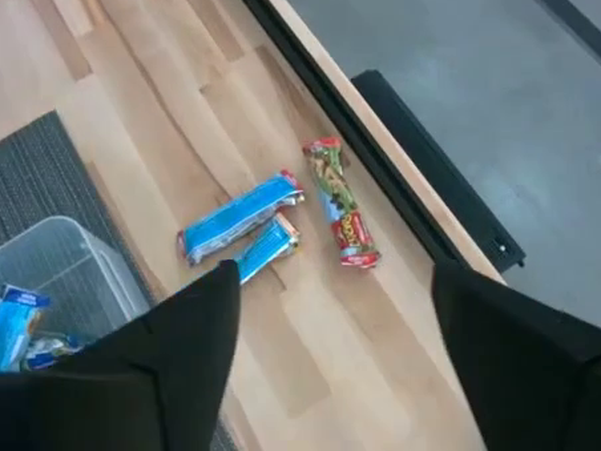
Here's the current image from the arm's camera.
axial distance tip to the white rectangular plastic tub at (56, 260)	25.5cm
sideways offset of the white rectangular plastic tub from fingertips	left: 23.8cm
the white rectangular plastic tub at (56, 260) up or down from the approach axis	down
